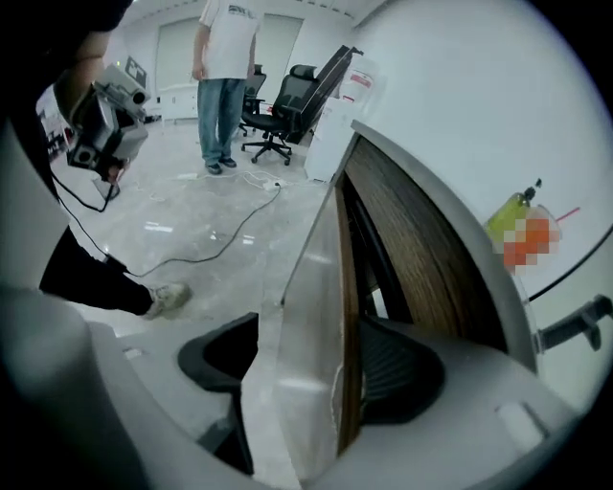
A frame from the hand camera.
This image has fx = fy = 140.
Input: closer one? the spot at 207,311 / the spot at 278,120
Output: The spot at 207,311.
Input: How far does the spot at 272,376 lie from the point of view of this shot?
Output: Approximately 50.6 cm.
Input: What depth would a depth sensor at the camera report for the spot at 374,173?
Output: Approximately 12.9 cm.
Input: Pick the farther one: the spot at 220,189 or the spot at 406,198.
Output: The spot at 220,189.
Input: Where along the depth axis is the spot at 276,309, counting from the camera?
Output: Approximately 69.3 cm.
